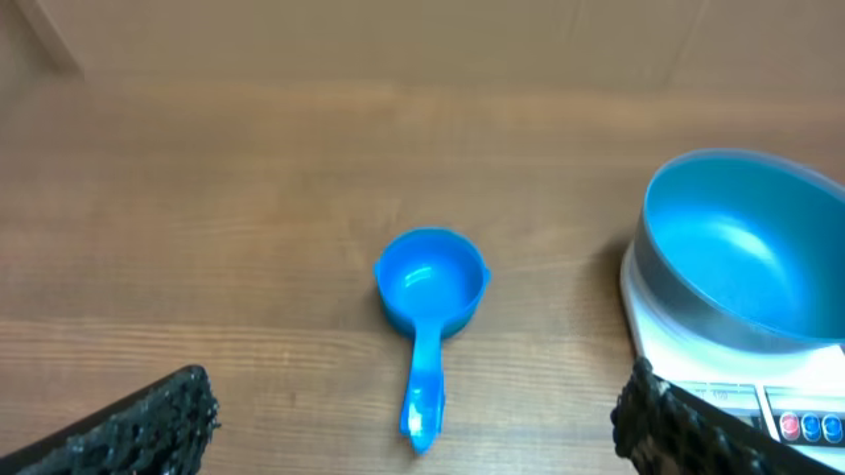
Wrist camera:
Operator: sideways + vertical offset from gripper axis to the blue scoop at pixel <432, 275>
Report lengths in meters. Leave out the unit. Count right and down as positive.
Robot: (0.007, 0.130)
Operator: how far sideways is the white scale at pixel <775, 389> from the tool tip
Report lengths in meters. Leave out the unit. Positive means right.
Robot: 0.262
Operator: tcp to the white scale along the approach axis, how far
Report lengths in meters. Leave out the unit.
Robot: 0.164
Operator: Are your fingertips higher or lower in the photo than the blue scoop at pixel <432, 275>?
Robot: lower
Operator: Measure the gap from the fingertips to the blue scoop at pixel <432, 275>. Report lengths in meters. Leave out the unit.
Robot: 0.296
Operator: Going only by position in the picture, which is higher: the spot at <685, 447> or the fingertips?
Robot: the fingertips
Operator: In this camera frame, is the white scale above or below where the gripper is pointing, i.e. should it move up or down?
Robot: down
